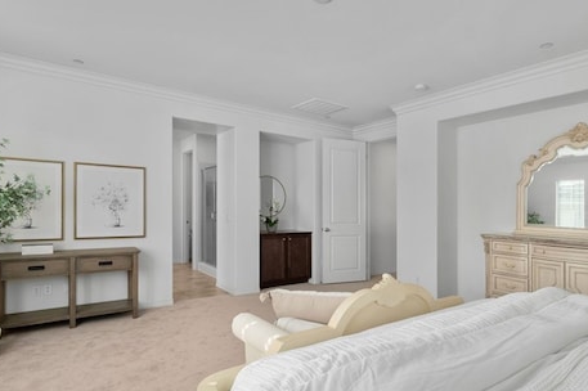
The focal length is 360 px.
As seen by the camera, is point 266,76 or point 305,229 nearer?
point 266,76

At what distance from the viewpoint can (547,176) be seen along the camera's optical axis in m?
3.77

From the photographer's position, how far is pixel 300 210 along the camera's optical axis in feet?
20.8

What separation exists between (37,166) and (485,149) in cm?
500

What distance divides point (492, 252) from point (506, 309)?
9.43 feet

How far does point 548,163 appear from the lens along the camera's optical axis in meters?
3.77

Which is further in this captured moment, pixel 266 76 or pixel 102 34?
pixel 266 76

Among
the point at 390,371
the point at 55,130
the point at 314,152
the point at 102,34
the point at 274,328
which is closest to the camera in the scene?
the point at 390,371

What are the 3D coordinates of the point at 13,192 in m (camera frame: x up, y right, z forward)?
(0.02, -2.36, 3.35)

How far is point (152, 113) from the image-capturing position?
452 cm

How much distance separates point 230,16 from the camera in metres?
2.83

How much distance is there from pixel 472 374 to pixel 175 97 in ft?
14.8

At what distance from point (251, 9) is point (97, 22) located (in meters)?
1.25

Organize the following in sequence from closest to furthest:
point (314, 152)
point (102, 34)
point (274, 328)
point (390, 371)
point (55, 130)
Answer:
point (390, 371) < point (274, 328) < point (102, 34) < point (55, 130) < point (314, 152)

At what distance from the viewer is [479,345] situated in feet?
3.60

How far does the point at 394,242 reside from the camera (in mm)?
6797

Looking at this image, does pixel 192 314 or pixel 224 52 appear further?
pixel 192 314

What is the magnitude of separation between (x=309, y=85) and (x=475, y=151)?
2276mm

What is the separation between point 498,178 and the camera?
4220mm

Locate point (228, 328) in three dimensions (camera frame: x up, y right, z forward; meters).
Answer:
(-1.33, -0.63, 3.62)

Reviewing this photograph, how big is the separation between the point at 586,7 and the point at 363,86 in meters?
2.20

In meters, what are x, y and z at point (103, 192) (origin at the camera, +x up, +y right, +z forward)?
(0.02, -2.07, 4.23)

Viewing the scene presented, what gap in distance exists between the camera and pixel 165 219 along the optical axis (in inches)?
179
